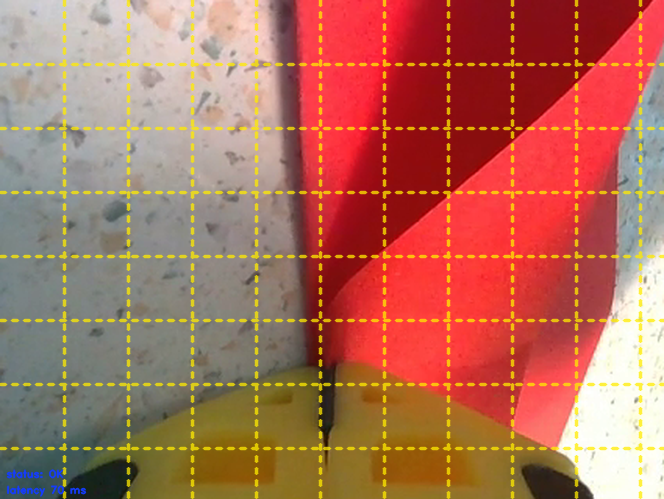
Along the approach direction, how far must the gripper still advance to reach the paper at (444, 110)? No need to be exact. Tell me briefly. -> Something like 2 centimeters.
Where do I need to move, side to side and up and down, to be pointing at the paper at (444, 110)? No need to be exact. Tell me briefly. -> Move 2 centimeters to the right and 4 centimeters up.
